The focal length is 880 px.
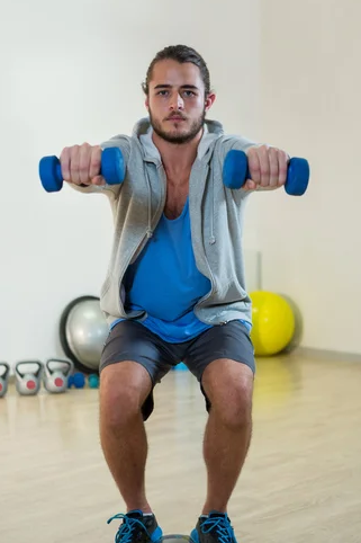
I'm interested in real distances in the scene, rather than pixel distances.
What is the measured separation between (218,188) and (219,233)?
0.12 metres

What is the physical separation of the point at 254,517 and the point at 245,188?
1.13 meters

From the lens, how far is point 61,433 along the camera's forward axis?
3.98 metres

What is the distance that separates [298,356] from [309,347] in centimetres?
11

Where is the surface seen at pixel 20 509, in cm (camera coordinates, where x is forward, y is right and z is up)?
(284, -52, -78)

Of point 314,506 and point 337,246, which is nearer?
point 314,506

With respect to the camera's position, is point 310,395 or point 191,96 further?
point 310,395

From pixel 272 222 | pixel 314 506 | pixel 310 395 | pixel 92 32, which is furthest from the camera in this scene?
pixel 272 222

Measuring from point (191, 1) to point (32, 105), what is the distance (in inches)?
60.6

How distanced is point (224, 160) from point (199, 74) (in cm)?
28

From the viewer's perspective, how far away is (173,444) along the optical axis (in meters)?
3.67

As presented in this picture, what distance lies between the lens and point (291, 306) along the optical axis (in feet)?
21.4

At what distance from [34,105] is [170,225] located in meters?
3.38

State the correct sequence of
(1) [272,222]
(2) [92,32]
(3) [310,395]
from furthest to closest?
1. (1) [272,222]
2. (2) [92,32]
3. (3) [310,395]

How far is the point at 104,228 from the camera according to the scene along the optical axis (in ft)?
18.8

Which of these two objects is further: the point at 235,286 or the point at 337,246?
the point at 337,246

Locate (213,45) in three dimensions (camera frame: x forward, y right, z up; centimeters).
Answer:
(633, 23, 162)

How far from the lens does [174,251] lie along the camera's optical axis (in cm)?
222

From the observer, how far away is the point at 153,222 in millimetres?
2205

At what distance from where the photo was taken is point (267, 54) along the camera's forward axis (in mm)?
6633

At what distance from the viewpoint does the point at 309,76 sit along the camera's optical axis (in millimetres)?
6322

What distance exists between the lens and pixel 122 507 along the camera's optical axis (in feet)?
9.26

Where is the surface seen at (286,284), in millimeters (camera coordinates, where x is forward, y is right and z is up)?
(6578, 791, -97)
